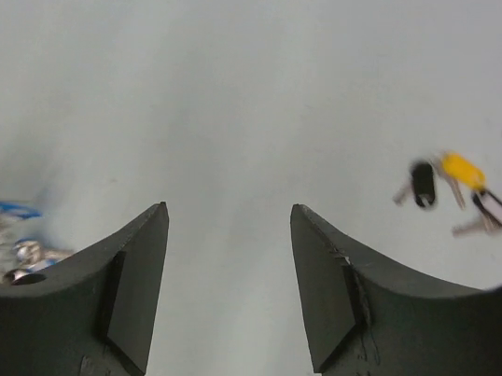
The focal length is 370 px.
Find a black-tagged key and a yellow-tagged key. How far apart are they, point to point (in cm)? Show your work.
Black-tagged key: pixel (487, 202), depth: about 37.9 cm
Yellow-tagged key: pixel (456, 167), depth: about 38.1 cm
Gap in the image plane: about 4.9 cm
Depth gap = 38.1 - 37.9 = 0.2 cm
Distance = sqrt(gap in the image plane^2 + depth gap^2) = sqrt(4.9^2 + 0.2^2) = 4.9 cm
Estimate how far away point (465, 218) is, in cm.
37.7
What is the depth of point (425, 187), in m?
0.379
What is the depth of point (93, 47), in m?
0.406
